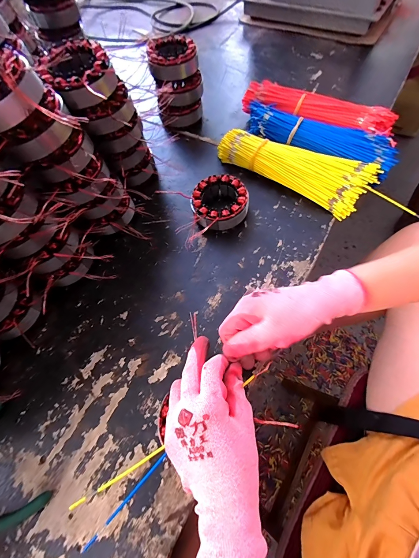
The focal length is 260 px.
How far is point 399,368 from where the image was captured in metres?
0.402

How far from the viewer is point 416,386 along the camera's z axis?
38.1 cm

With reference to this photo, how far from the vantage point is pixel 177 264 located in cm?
40.0

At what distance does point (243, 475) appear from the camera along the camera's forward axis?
0.207 meters

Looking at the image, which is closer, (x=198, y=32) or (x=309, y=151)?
(x=309, y=151)

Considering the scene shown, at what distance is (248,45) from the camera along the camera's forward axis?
2.166ft

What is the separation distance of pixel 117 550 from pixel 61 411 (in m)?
0.152

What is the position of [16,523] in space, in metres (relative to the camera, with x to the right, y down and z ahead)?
(-0.200, 0.254, 0.272)

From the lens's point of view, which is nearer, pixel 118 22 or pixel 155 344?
pixel 155 344

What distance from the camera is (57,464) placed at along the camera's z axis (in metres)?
0.297

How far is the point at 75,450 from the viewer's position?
0.983 feet

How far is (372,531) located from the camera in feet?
0.887

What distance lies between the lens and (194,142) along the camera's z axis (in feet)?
1.667

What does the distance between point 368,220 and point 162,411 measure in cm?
107.5

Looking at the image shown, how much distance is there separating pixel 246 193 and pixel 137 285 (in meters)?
0.216

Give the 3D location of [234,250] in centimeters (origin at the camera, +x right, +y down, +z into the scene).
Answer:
(3.8, -4.4, 39.8)

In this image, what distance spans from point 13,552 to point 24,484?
5.6cm

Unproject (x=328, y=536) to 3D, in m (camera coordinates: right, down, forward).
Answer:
(0.156, 0.337, 0.343)

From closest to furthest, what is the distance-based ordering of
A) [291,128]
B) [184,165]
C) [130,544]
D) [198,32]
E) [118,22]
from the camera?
[130,544] < [291,128] < [184,165] < [198,32] < [118,22]

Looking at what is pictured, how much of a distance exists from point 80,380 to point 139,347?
0.083 m

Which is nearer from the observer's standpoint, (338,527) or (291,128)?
(338,527)

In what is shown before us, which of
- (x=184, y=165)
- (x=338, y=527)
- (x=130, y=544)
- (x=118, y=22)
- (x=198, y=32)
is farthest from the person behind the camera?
(x=118, y=22)

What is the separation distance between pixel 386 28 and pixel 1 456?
1.088m
